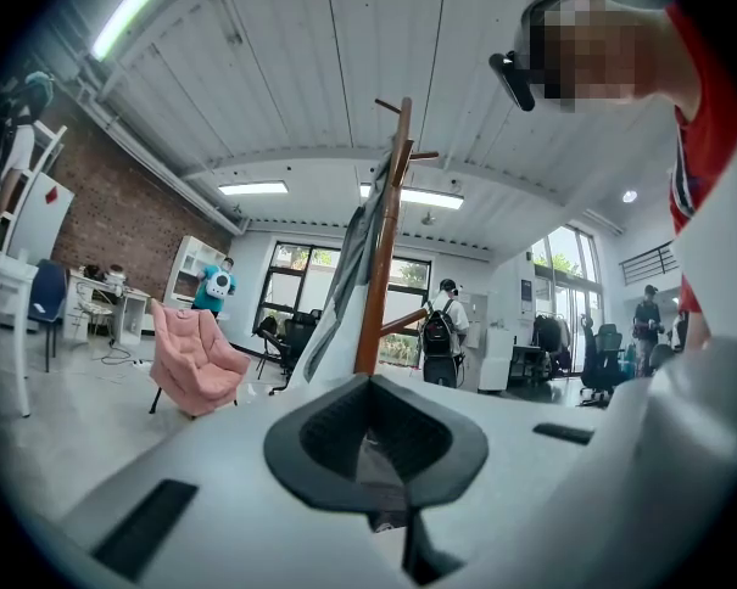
Q1. So which is further, the pale coat seen at (345, 269) or point (417, 301)?
A1. Point (417, 301)

Q2. Judging by depth only, is point (472, 287) nearer to the viewer than the rack seen at (383, 257)?
A2. No

Q3. Estimate depth: point (500, 274). In metres, please.
A3. ~3.42 meters

Q4. Along the viewing direction, how far away is point (377, 335)? In metres, please.
A4. ~0.29 meters

Q5. Farther one, point (245, 258) or point (222, 346)?
A5. Point (245, 258)

Q6. distance the pale coat seen at (345, 269) and the rack seen at (383, 257)
In metres, please.
A6. ~0.08 meters

